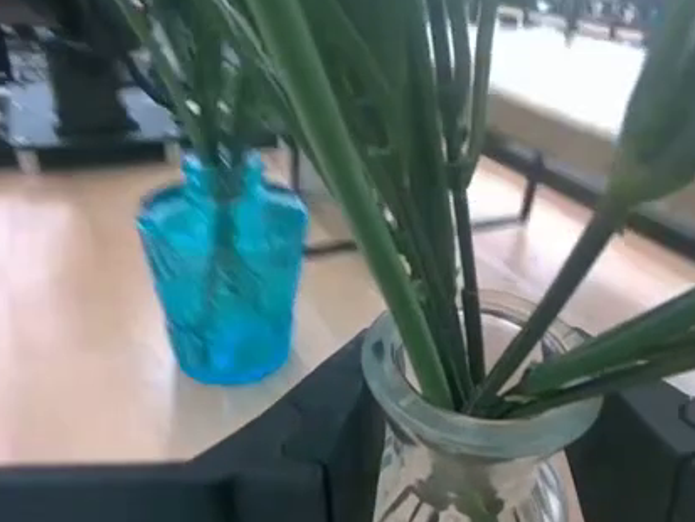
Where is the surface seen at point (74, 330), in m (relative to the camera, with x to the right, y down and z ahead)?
(-0.133, 0.034, 0.288)

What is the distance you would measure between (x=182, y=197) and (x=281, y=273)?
0.169 ft

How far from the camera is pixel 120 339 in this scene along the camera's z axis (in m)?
0.283

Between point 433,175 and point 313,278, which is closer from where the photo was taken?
point 433,175

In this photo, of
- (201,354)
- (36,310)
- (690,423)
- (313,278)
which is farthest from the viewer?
(313,278)

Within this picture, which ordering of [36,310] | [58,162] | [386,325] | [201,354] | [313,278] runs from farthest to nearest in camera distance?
[58,162] → [313,278] → [36,310] → [201,354] → [386,325]

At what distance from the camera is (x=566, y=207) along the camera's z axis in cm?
46.1

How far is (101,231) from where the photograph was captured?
37.9 cm

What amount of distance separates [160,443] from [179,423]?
0.039 ft

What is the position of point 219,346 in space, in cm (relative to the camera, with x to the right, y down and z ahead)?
(-5.5, 3.7, 24.9)

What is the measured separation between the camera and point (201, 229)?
9.07 inches

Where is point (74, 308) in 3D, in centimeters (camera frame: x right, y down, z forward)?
(-14.0, 2.5, 30.4)

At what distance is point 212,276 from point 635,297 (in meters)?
0.264

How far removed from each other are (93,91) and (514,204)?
14.11 inches

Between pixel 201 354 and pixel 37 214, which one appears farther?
pixel 37 214

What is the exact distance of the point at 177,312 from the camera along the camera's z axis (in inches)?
9.67

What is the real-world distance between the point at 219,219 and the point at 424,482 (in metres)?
0.161

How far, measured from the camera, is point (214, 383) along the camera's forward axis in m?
0.257

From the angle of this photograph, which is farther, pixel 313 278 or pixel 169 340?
pixel 313 278

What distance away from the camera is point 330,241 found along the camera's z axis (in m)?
0.378

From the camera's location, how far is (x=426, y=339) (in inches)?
3.17

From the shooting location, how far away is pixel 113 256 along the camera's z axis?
0.352m
